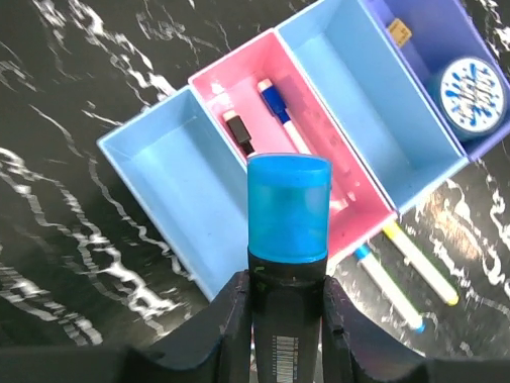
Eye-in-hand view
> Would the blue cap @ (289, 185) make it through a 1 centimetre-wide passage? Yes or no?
No
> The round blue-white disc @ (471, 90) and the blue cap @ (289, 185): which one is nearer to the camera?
The blue cap
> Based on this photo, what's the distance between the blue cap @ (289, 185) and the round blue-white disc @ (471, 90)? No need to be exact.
11 inches
